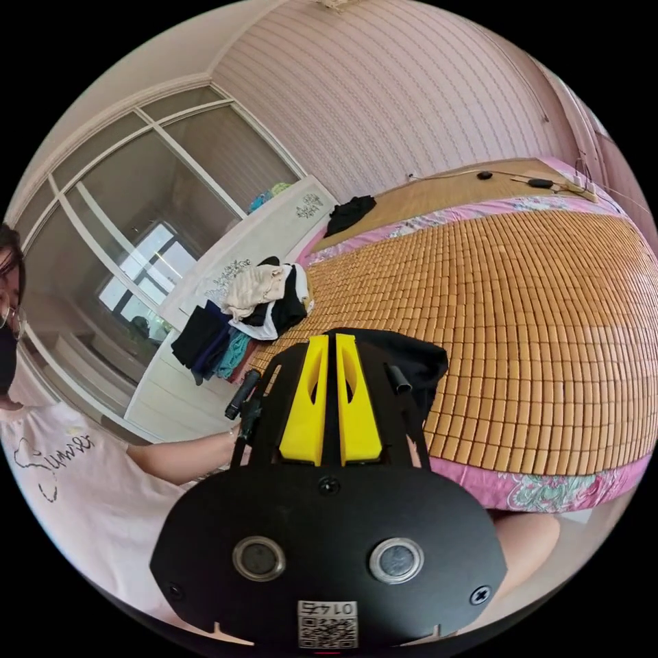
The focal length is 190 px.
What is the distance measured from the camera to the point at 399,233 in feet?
2.612

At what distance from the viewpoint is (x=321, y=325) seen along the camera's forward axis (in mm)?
697

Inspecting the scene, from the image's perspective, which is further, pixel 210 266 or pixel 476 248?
pixel 210 266

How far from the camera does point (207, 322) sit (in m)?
0.756

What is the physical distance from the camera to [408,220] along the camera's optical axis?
83.1 cm

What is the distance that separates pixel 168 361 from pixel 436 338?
1432 millimetres

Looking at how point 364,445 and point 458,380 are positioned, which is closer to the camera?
point 364,445

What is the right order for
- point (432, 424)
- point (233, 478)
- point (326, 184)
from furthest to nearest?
point (326, 184)
point (432, 424)
point (233, 478)

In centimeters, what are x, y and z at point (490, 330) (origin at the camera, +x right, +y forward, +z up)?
(33.6, 31.6, 1.1)

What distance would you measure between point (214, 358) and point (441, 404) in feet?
2.684

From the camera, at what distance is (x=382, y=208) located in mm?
1168

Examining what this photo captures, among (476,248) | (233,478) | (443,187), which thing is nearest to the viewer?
(233,478)

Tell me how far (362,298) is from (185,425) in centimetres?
145.0

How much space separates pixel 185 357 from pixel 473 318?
3.356ft

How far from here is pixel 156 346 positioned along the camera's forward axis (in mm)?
960

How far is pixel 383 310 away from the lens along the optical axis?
0.558 meters

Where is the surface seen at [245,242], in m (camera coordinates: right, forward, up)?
(-0.591, 1.188, 0.652)

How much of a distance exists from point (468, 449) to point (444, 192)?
1.240 metres

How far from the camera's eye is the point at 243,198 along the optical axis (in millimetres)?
1319

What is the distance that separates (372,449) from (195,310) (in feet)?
3.234

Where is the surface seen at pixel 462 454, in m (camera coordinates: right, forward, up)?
(0.216, 0.231, -0.193)

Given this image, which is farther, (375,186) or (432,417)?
(375,186)

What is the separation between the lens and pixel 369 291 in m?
0.649
